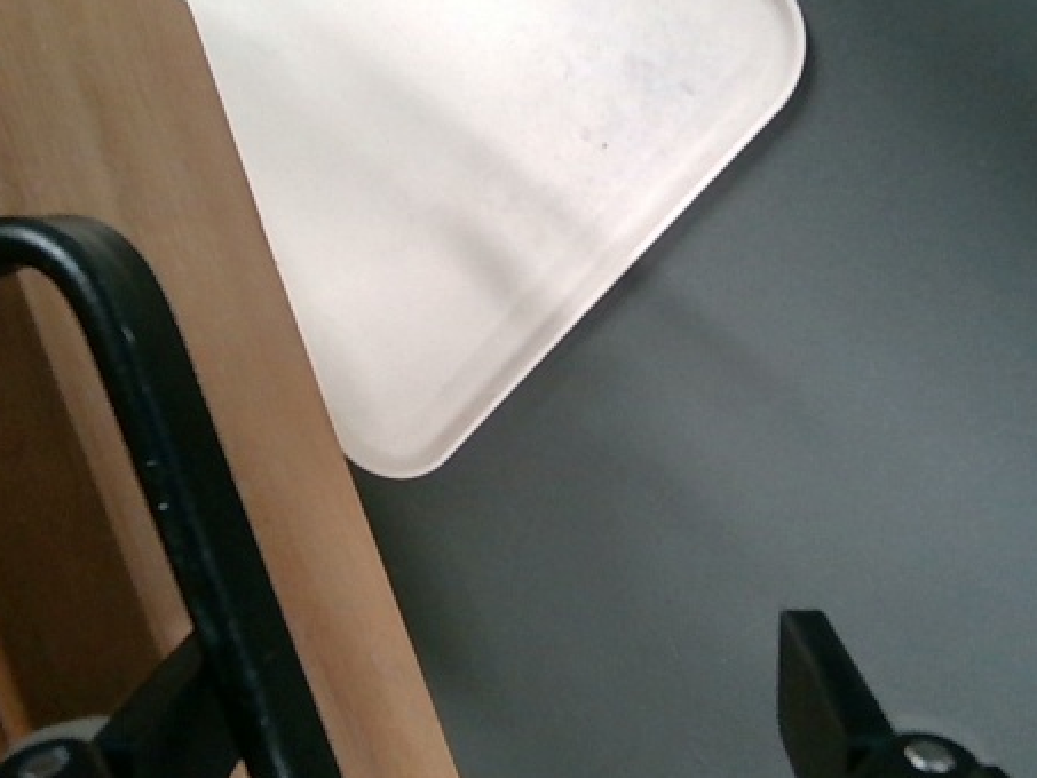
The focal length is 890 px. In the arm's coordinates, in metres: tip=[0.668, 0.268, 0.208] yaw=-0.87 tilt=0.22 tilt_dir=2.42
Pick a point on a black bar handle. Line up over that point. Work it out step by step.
Black bar handle: at (165, 463)
Spot straight below the gripper: (658, 368)
Error right in the picture ≈ -0.038 m
Error up in the picture ≈ 0.040 m, ignoring height (the point only appears below the landing spot because of the viewpoint)
Picture right, in the arm's axes = (cos(yaw), sin(yaw)) = (cos(-0.87), sin(-0.87)) = (0.645, -0.764)
Picture up, in the arm's axes = (-sin(yaw), cos(yaw)) = (0.764, 0.645)
Move = error right · picture right + error up · picture up = -0.038 · (0.645, -0.764) + 0.040 · (0.764, 0.645) = (0.006, 0.055) m
Goal = tip + move = (0.668, 0.268) + (0.006, 0.055) = (0.674, 0.323) m
Distance to move = √(0.006² + 0.055²) = 0.055 m
Lined up already (within 0.02 m)? 0.055 ≥ 0.02, so no
